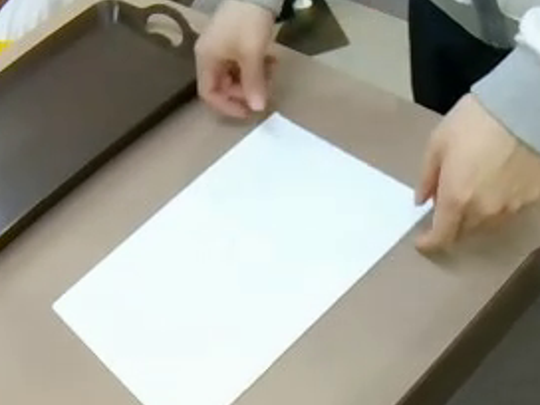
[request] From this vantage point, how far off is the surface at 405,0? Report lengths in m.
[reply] 2.452 metres
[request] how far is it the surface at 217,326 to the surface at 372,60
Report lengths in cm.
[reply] 176.7 centimetres
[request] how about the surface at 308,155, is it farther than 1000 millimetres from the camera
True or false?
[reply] false
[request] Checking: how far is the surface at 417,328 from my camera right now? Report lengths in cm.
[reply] 53.6 centimetres
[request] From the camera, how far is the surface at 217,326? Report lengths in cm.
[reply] 58.5 centimetres
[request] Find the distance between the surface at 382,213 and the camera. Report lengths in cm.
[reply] 62.2 centimetres
